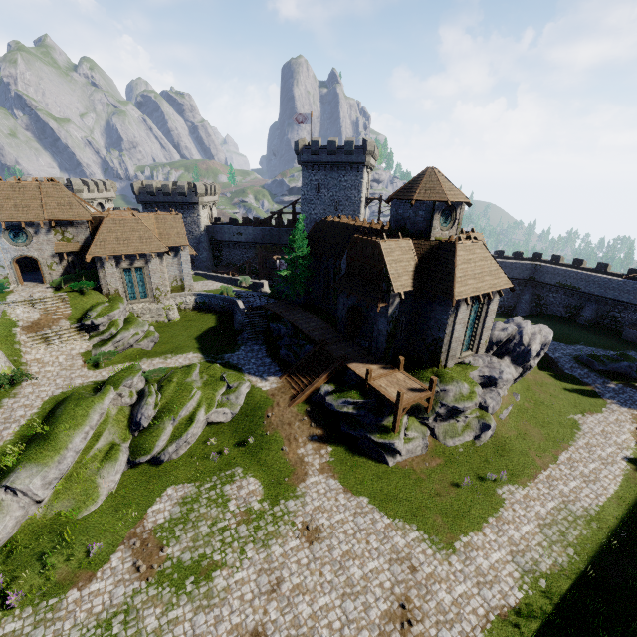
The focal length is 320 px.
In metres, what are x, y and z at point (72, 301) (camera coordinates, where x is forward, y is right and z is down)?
(29.69, -22.96, -1.62)

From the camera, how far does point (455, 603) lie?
13.8 meters

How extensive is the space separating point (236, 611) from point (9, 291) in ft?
109

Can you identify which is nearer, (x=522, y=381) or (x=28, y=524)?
(x=28, y=524)

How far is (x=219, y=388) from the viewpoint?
2384 centimetres

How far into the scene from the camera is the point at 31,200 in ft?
95.8

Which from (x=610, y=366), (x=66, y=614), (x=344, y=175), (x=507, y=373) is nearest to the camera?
(x=66, y=614)

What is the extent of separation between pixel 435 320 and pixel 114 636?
76.5ft

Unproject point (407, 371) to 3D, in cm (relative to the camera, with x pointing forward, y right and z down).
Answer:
(2436, 681, 407)

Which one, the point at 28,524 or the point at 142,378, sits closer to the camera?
the point at 28,524

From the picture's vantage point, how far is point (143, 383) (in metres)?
23.5

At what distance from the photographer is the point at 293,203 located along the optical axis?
5469 cm

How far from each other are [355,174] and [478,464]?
41215 mm

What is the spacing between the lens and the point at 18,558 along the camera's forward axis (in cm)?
1450

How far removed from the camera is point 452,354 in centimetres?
2384

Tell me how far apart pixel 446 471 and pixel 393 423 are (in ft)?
14.5

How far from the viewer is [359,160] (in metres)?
46.3

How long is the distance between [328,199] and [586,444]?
42380 millimetres

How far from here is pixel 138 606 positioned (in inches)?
529

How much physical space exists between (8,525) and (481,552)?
22.7 meters

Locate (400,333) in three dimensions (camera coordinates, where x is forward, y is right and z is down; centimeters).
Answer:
(2481, 640, 120)

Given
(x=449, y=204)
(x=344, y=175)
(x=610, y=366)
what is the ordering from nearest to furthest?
(x=449, y=204) → (x=610, y=366) → (x=344, y=175)

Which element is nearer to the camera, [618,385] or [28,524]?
[28,524]
